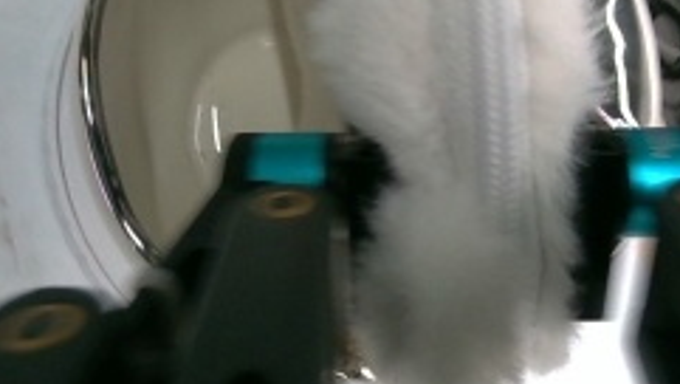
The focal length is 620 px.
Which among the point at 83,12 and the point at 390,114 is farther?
the point at 83,12

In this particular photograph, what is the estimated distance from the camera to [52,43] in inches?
7.24

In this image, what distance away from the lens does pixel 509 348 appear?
92mm

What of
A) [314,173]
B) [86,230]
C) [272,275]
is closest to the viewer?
[272,275]

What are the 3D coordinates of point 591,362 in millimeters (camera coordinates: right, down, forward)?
(108, 74, 259)

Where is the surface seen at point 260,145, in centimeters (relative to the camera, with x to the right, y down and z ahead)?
(-1.1, -0.7, 9.2)

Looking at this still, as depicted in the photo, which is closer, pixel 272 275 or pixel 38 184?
pixel 272 275

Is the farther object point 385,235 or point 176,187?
point 176,187

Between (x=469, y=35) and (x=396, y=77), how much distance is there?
0.012m

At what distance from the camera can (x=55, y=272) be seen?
178 mm

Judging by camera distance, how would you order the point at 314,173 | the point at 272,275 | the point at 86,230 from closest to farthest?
1. the point at 272,275
2. the point at 314,173
3. the point at 86,230

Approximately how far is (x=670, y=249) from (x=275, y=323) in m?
0.045

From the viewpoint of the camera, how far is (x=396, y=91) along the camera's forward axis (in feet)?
0.294

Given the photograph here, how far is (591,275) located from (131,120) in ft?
0.376

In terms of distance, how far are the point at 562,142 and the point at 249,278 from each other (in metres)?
0.050

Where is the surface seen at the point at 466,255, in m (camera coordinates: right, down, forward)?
(0.019, 0.009, 0.088)

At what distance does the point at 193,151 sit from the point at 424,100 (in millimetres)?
109

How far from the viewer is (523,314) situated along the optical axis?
90 millimetres

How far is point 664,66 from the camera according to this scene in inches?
52.27

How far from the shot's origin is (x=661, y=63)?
52.10 inches

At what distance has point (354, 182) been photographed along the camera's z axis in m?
0.091

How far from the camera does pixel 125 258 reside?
0.172 meters

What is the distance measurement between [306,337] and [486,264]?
41 millimetres
